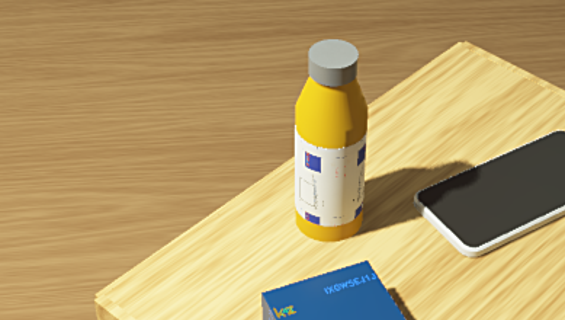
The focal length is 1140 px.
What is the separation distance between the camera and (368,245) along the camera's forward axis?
0.76 metres

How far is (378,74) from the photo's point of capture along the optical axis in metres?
1.22

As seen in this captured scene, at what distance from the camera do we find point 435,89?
0.89m

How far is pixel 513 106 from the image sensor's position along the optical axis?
0.87 m

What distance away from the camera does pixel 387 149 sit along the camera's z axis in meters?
0.83

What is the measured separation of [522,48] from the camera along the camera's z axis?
4.129 feet

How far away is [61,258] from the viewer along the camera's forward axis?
3.345 ft
